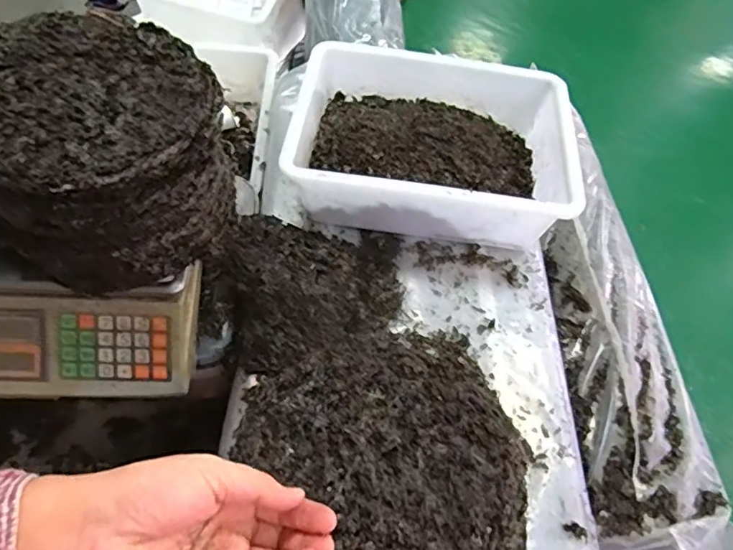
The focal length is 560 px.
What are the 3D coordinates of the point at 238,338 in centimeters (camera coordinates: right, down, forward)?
(-14.7, 7.3, 64.5)

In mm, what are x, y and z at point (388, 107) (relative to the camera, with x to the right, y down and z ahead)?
(32, -240, 802)

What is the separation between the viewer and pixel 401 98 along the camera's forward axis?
836mm

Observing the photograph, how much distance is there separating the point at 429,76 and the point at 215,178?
0.409 meters

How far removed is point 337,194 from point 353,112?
18.3 cm

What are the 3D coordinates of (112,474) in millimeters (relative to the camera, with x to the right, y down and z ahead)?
(-138, 109, 305)

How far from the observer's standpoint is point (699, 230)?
1907mm

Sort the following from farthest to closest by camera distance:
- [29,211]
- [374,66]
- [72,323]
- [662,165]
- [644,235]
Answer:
[662,165] → [644,235] → [374,66] → [72,323] → [29,211]

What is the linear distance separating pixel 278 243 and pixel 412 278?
173 millimetres

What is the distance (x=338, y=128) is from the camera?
765 mm

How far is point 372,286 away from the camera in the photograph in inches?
27.03

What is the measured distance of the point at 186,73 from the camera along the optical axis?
50.5 centimetres

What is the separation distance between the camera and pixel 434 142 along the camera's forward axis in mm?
741

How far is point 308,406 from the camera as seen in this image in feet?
1.462

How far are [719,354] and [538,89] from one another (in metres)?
1.151

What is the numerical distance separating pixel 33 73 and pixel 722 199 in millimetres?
2182

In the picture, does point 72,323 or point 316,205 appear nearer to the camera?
point 72,323

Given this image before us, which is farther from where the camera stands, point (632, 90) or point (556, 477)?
point (632, 90)

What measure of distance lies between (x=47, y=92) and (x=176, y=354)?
10.50 inches

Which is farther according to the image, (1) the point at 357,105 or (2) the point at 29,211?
(1) the point at 357,105

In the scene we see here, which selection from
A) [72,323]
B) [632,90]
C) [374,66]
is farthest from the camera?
[632,90]

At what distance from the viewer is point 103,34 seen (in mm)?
513

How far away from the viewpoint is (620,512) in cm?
60.0
